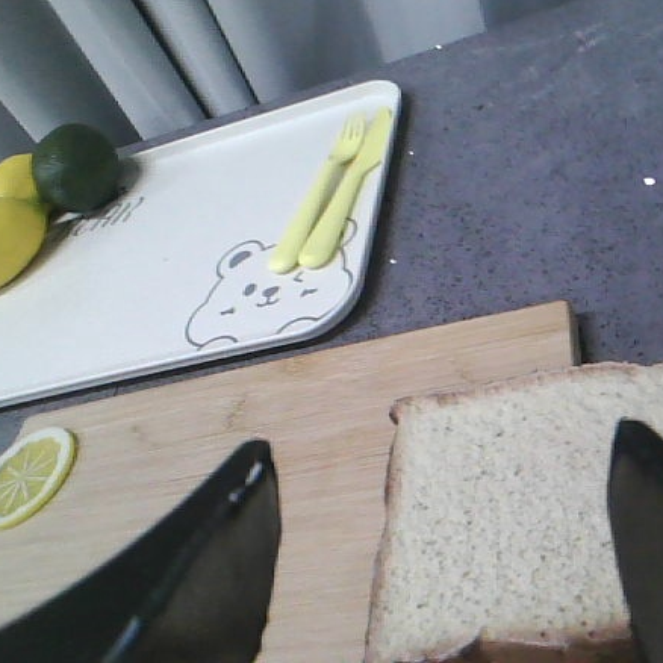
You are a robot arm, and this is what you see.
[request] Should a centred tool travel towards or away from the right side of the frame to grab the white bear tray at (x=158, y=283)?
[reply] away from
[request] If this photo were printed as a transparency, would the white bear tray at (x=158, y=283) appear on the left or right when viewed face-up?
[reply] left
